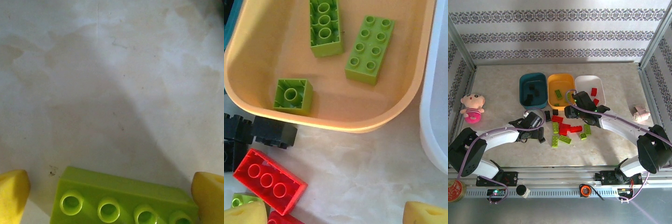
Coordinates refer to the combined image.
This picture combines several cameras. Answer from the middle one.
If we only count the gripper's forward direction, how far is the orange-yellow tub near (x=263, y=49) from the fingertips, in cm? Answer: 16.9 cm more.
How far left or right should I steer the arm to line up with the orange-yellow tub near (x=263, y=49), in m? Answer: 0.073 m to the left.
